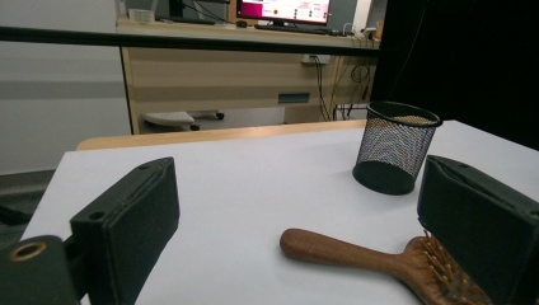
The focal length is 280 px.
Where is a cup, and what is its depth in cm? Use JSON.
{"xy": [401, 126], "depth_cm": 31.0}
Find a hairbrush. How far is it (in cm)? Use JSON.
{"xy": [470, 266], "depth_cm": 7.3}
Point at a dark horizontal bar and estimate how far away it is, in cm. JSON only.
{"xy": [111, 40], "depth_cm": 91.0}
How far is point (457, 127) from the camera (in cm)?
63.2
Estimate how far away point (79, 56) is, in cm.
111.9
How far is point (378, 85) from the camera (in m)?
1.557
